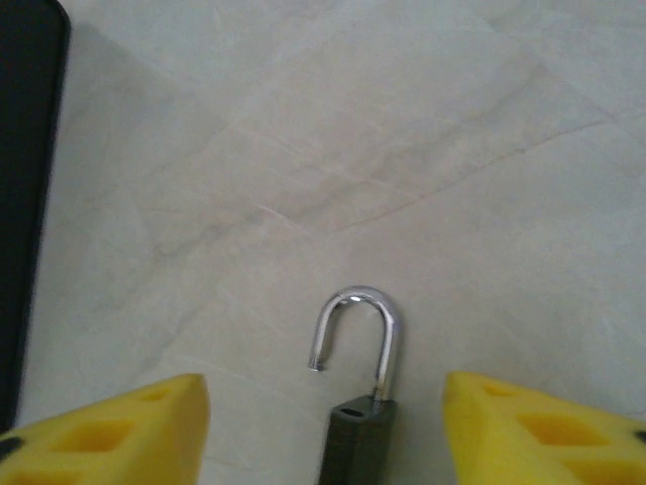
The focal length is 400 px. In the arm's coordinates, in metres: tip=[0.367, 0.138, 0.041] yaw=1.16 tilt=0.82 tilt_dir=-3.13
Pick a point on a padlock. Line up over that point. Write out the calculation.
Padlock: at (355, 435)
Going straight down, the gripper lands at: (362, 385)
Error right in the image ≈ 0.007 m
Error up in the image ≈ -0.009 m
Image right, in the arm's axes = (cos(yaw), sin(yaw)) = (cos(1.16), sin(1.16)) = (0.399, 0.917)
Image up, in the arm's axes = (-sin(yaw), cos(yaw)) = (-0.917, 0.399)
Move = error right * image right + error up * image up = 0.007 * (0.399, 0.917) + (-0.009) * (-0.917, 0.399) = (0.011, 0.003) m
Target = tip + move = (0.367, 0.138) + (0.011, 0.003) = (0.378, 0.141) m
Distance to move = sqrt(0.011^2 + 0.003^2) = 0.011 m
Already lined up (within 0.02 m)? 0.011 < 0.02, so yes
